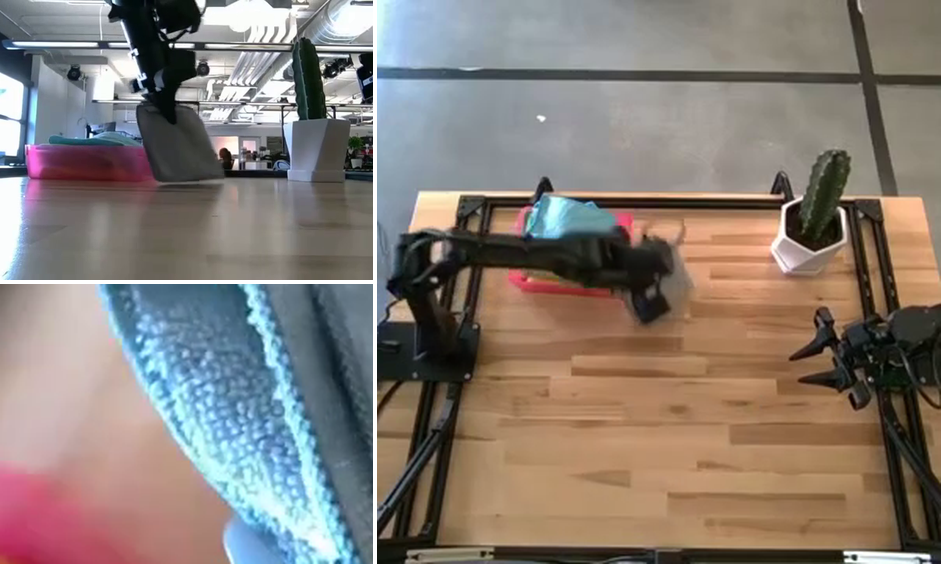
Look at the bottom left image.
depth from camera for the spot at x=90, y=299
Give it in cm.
28.0 centimeters, roughly.

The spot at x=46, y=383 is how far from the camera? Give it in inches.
Around 11.0 inches.

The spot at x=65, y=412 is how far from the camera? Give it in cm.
27.1 centimeters from the camera.

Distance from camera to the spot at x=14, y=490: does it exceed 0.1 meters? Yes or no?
yes

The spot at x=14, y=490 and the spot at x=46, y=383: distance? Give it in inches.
About 2.0 inches apart.

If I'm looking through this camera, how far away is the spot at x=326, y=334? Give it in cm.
I'd estimate 10.2 centimeters.

